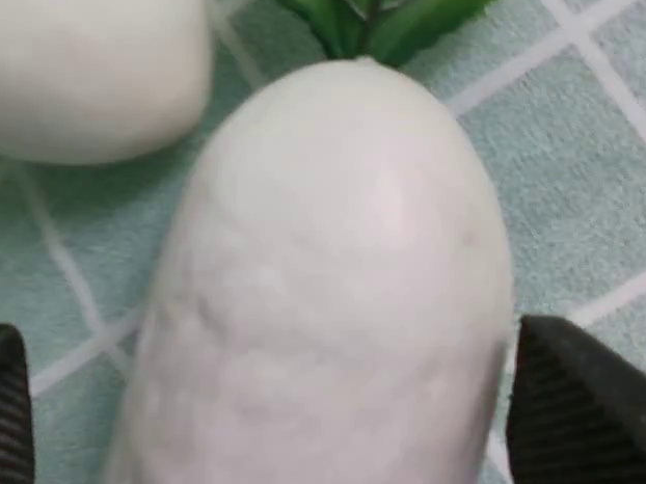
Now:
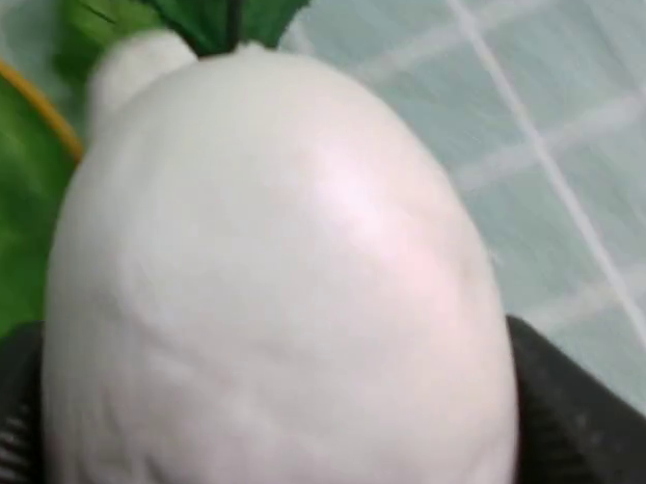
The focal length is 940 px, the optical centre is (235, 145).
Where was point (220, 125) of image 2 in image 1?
moved
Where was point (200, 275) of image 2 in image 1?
moved
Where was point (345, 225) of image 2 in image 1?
moved
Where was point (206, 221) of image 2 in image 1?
moved
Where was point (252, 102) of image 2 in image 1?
moved
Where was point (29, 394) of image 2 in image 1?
on the gripper
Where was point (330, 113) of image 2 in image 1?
moved
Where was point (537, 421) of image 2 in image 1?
on the gripper
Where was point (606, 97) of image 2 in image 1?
out of view
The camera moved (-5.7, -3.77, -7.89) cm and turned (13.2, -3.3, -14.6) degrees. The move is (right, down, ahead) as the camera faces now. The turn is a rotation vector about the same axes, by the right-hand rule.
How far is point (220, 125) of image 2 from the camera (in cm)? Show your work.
Match in image 1: it moved, so can't triangulate
Depth by eye ~ 10.1 cm
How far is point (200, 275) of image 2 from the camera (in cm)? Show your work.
Match in image 1: it moved, so can't triangulate
Depth by eye ~ 9.1 cm
